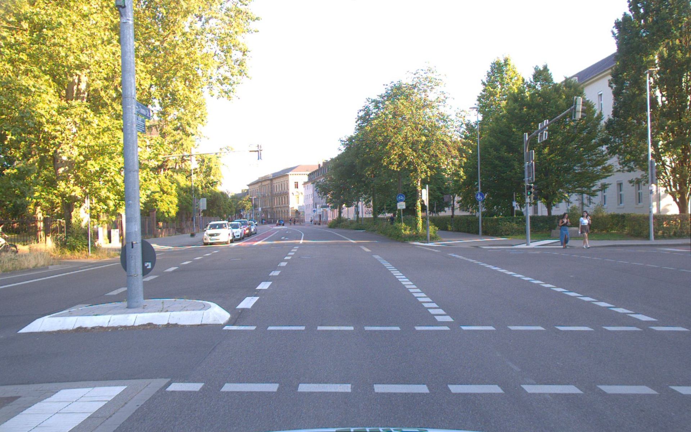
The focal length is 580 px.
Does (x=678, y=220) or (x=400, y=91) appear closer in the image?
(x=678, y=220)

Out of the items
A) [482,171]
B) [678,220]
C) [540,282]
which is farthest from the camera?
[482,171]

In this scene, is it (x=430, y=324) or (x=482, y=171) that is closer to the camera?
(x=430, y=324)

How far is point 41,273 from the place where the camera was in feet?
67.8

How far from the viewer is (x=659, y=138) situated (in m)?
33.5

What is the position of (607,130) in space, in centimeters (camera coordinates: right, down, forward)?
(1699, -514, 3847)

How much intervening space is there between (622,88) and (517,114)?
653 centimetres

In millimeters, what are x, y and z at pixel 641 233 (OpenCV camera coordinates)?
(16293, 1105, 32575)

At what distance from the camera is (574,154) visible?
121 ft

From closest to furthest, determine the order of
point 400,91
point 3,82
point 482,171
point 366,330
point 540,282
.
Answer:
point 366,330 → point 540,282 → point 3,82 → point 400,91 → point 482,171

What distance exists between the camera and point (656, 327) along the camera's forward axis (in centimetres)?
834

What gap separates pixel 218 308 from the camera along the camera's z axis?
9054 millimetres

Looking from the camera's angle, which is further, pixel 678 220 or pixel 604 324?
pixel 678 220

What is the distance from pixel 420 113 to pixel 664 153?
14.0m

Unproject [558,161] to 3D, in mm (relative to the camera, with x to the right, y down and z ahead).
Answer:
(13387, -3146, 37574)

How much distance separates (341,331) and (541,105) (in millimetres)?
35214

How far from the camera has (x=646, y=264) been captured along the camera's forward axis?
697 inches

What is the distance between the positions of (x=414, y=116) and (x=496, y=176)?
9827 mm

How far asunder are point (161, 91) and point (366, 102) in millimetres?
17415

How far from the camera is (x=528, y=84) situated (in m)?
40.9

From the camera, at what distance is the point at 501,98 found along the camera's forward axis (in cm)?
4341

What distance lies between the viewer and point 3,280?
17.9 m

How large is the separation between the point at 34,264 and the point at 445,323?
1927cm
